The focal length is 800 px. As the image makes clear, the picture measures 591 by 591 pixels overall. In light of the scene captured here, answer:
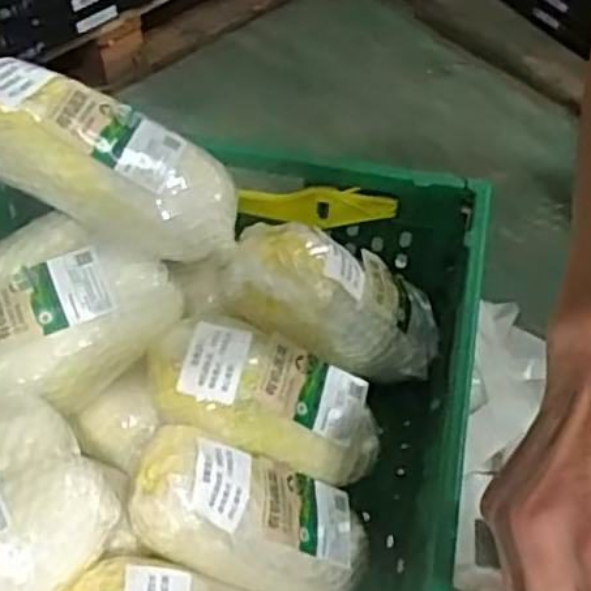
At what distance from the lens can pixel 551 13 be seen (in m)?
1.470

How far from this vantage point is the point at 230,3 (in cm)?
156.3

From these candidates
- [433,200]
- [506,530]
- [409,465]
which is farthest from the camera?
[409,465]

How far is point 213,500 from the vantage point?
48.6 centimetres

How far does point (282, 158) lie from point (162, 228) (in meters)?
0.109

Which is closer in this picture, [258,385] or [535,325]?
[258,385]

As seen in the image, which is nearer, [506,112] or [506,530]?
[506,530]

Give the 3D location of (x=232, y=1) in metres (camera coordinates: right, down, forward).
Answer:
(-0.122, -0.570, 1.564)

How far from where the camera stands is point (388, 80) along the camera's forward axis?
4.892ft

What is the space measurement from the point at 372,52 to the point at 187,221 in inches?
42.81

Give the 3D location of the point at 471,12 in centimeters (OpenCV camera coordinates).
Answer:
(34.8, -55.9, 159.8)

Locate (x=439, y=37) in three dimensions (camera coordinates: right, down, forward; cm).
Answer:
(27.8, -50.2, 156.9)

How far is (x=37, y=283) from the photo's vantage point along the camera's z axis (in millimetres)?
555

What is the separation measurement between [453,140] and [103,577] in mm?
1148

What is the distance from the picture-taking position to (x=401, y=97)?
147.6 cm

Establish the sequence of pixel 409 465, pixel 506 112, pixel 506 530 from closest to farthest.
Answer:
pixel 506 530, pixel 409 465, pixel 506 112

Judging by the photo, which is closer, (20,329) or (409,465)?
(20,329)

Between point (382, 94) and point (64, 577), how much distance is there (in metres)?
1.186

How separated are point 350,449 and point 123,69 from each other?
110.3 cm

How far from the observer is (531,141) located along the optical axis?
144.9cm

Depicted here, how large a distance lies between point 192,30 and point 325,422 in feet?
3.784

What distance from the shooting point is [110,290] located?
562 mm

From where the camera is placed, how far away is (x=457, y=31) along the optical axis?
1.579m
